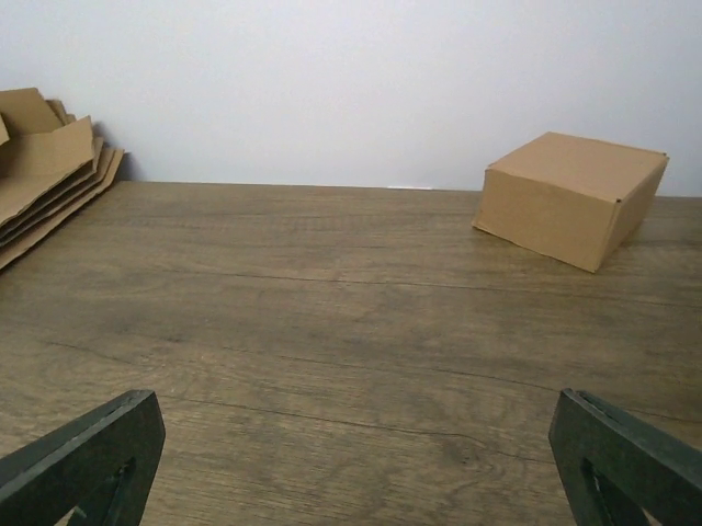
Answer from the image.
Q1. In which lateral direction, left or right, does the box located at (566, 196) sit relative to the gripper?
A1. right

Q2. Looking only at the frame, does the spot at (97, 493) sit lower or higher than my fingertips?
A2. lower

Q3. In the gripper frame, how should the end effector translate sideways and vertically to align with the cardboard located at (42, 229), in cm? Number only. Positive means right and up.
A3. [-29.6, -7.0]

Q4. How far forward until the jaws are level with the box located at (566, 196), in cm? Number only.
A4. 22.9

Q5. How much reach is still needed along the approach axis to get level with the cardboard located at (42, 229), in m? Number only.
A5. 0.301

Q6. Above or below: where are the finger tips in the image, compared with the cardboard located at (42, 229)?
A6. below

